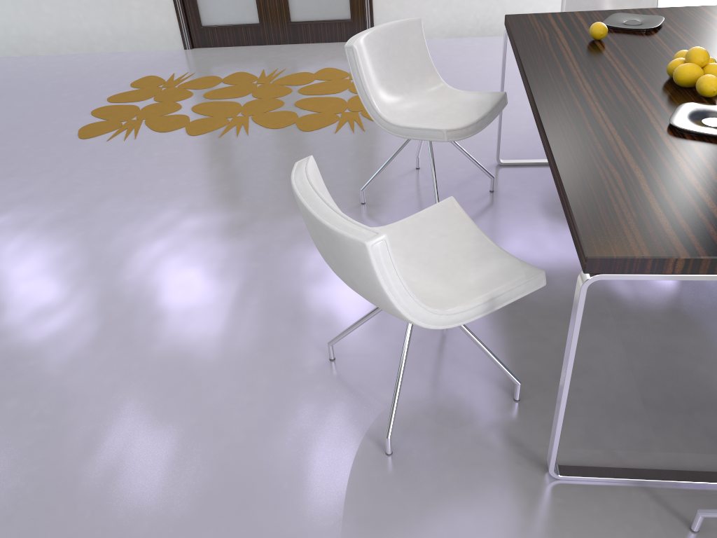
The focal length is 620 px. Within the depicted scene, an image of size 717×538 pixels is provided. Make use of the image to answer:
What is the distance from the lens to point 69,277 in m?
2.82

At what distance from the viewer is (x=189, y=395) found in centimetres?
217

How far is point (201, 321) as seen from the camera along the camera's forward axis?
2.49 m

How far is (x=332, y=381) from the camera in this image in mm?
2174

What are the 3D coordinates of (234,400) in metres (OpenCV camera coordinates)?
(-0.43, 0.45, 2.13)

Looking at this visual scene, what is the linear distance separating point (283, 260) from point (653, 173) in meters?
1.64

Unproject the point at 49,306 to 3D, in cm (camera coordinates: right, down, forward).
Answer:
(-132, 16, 265)

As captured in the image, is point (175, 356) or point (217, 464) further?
point (175, 356)

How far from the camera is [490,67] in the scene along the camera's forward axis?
4.73 m

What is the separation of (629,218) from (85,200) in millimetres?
2911

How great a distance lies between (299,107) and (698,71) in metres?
2.80

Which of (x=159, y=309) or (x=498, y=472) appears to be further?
(x=159, y=309)

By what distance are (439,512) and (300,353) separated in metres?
0.81

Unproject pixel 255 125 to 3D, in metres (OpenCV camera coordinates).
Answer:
(-0.69, -0.96, 4.13)

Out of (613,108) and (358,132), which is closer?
(613,108)

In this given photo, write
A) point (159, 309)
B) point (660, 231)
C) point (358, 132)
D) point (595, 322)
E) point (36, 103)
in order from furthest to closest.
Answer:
point (36, 103) > point (358, 132) > point (159, 309) > point (595, 322) > point (660, 231)

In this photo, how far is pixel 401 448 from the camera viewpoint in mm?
1921

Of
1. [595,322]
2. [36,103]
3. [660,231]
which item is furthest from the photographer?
[36,103]

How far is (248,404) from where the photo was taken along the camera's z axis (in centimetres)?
211

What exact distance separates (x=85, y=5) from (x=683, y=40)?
508 centimetres

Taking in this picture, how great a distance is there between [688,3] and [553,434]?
478cm

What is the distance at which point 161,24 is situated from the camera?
5.61 meters

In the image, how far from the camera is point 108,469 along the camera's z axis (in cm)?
193
